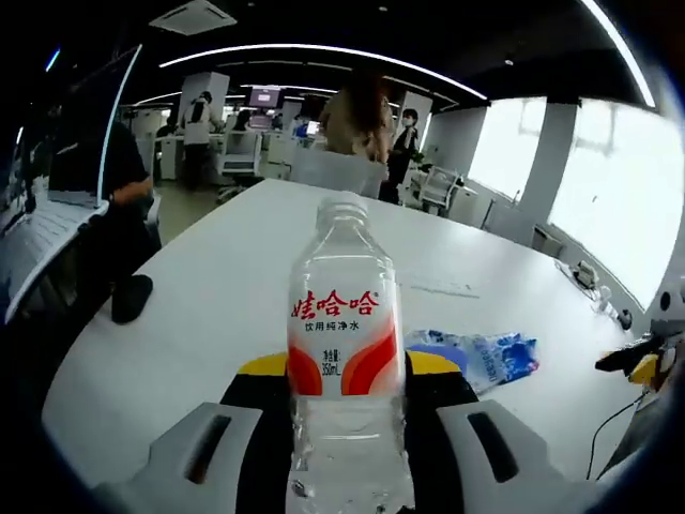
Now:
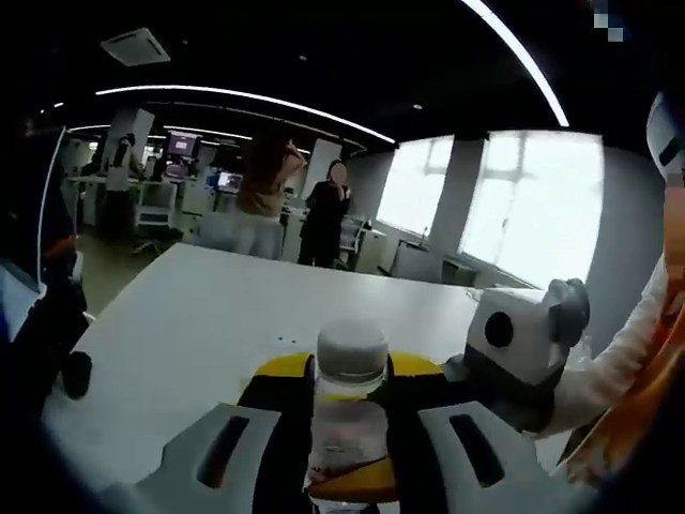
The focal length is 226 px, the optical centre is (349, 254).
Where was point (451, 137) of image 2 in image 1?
[543, 99]
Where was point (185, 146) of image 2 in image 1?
[268, 98]
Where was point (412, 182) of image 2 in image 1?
[506, 141]
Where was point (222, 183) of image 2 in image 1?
[310, 132]
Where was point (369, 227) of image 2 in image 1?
[461, 184]
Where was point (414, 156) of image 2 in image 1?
[507, 116]
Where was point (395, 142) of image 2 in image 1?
[487, 99]
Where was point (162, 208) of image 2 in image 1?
[247, 155]
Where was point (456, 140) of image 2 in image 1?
[549, 103]
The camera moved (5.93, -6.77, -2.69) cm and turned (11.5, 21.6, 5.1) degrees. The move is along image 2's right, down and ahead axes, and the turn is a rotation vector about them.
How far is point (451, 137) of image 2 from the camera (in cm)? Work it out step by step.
Match in image 1: (543, 99)
Lens distortion: too large to triangulate
Depth: about 313.5 cm
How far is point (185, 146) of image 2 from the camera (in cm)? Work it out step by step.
Match in image 1: (268, 98)
Lens distortion: too large to triangulate
Depth: about 249.4 cm
